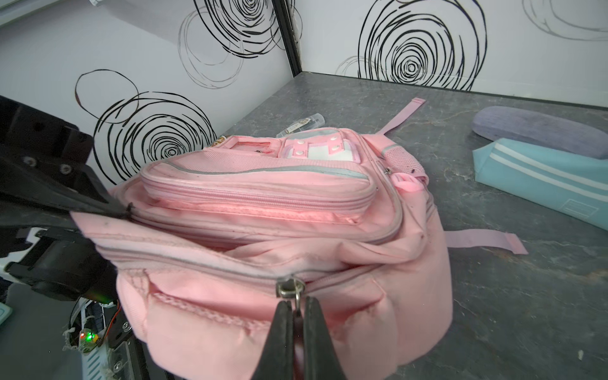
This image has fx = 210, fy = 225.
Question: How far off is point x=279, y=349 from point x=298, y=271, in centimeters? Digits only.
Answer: 5.3

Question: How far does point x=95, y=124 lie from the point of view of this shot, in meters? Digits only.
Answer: 0.530

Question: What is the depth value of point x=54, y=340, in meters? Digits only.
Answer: 0.383

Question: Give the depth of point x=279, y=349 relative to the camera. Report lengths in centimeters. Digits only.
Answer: 6.4

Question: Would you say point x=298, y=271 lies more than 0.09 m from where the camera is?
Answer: yes

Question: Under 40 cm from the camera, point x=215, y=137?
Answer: no

